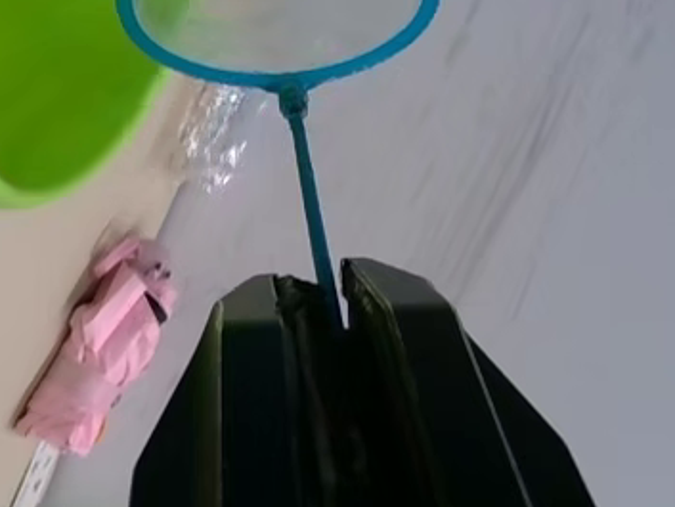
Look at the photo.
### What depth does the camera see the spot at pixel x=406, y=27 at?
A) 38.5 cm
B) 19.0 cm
B)

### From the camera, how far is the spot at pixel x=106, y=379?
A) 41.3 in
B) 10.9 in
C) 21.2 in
C)

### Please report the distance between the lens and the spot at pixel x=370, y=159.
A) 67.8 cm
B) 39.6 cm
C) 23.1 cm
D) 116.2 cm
A)

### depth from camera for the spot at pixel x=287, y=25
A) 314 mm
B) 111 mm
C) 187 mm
C)

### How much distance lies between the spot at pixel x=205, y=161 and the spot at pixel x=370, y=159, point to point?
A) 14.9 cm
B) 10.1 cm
A)

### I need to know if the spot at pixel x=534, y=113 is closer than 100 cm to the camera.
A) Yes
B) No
A)

